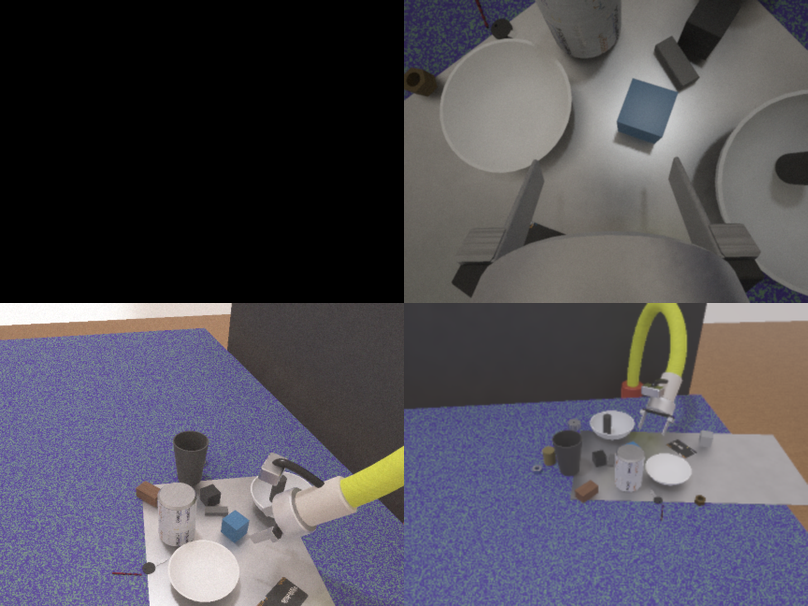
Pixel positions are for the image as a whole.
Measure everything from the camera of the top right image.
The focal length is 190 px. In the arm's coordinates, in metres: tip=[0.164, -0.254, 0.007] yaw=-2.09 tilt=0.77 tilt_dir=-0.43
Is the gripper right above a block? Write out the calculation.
Block: at (645, 111)
Where the gripper would land if lowered straight down: (613, 170)
Error right in the image ≈ 0.029 m
Error up in the image ≈ 0.048 m
Image right, in the arm's axes = (cos(yaw), sin(yaw)) = (cos(-2.09), sin(-2.09)) = (-0.496, -0.868)
Image up, in the arm's axes = (-sin(yaw), cos(yaw)) = (0.868, -0.496)
Move = error right * image right + error up * image up = 0.029 * (-0.496, -0.868) + 0.048 * (0.868, -0.496) = (0.027, -0.049) m
Target = tip + move = (0.164, -0.254) + (0.027, -0.049) = (0.191, -0.303) m
Length of the move = sqrt(0.027^2 + (-0.049)^2) = 0.056 m
Lined up (within 0.02 m)? 0.056 >= 0.02, so no
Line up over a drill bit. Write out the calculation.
Drill bit: at (481, 12)
Where the gripper would land if lowered straight down: (613, 170)
Error right in the image ≈ -0.147 m
Error up in the image ≈ 0.184 m
Image right, in the arm's axes = (cos(yaw), sin(yaw)) = (cos(-2.09), sin(-2.09)) = (-0.496, -0.868)
Image up, in the arm's axes = (-sin(yaw), cos(yaw)) = (0.868, -0.496)
Move = error right * image right + error up * image up = -0.147 * (-0.496, -0.868) + 0.184 * (0.868, -0.496) = (0.233, 0.036) m
Target = tip + move = (0.164, -0.254) + (0.233, 0.036) = (0.397, -0.218) m
Length of the move = sqrt(0.233^2 + 0.036^2) = 0.236 m
Lined up before the move (within 0.02 m)? 0.236 >= 0.02, so no
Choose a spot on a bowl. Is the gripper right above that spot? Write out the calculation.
Bowl: at (505, 105)
Where the gripper would land if lowered straight down: (613, 170)
Error right in the image ≈ -0.113 m
Error up in the image ≈ 0.071 m
Image right, in the arm's axes = (cos(yaw), sin(yaw)) = (cos(-2.09), sin(-2.09)) = (-0.496, -0.868)
Image up, in the arm's axes = (-sin(yaw), cos(yaw)) = (0.868, -0.496)
Move = error right * image right + error up * image up = -0.113 * (-0.496, -0.868) + 0.071 * (0.868, -0.496) = (0.118, 0.063) m
Target = tip + move = (0.164, -0.254) + (0.118, 0.063) = (0.282, -0.191) m
Length of the move = sqrt(0.118^2 + 0.063^2) = 0.134 m
Lined up (within 0.02 m)? 0.134 >= 0.02, so no
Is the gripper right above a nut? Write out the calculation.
Nut: at (424, 84)
Where the gripper would land if lowered straight down: (613, 170)
Error right in the image ≈ -0.199 m
Error up in the image ≈ 0.097 m
Image right, in the arm's axes = (cos(yaw), sin(yaw)) = (cos(-2.09), sin(-2.09)) = (-0.496, -0.868)
Image up, in the arm's axes = (-sin(yaw), cos(yaw)) = (0.868, -0.496)
Move = error right * image right + error up * image up = -0.199 * (-0.496, -0.868) + 0.097 * (0.868, -0.496) = (0.183, 0.125) m
Target = tip + move = (0.164, -0.254) + (0.183, 0.125) = (0.347, -0.129) m
Length of the move = sqrt(0.183^2 + 0.125^2) = 0.222 m
Lined up (within 0.02 m)? 0.222 >= 0.02, so no
